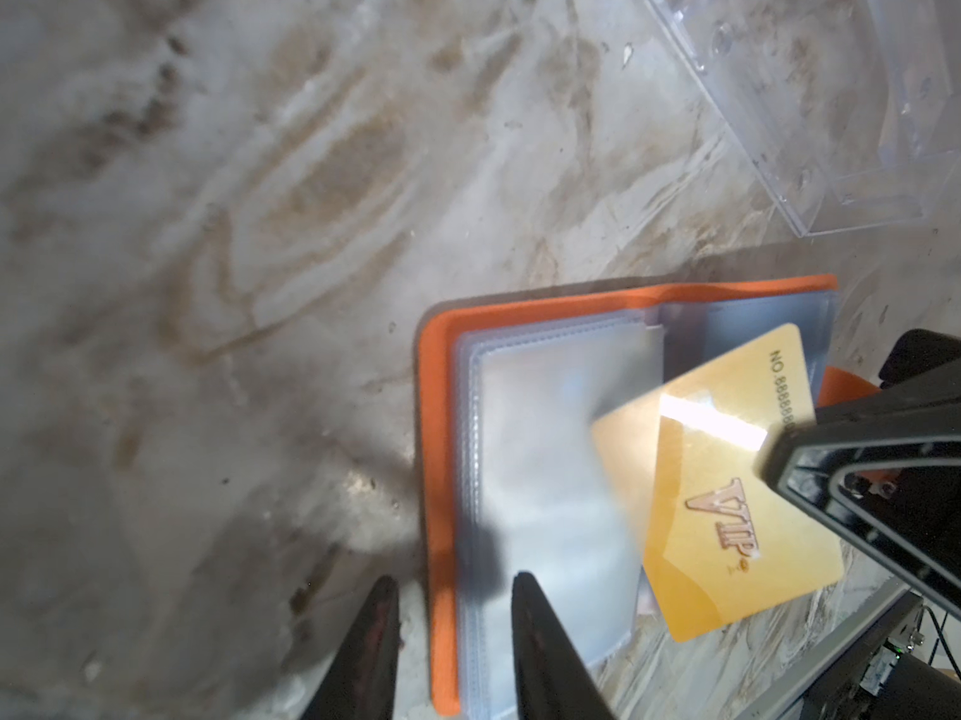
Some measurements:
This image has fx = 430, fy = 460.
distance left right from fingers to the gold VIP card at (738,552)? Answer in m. right 0.083 m
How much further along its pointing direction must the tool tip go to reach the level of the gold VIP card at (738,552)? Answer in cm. 2.4 cm
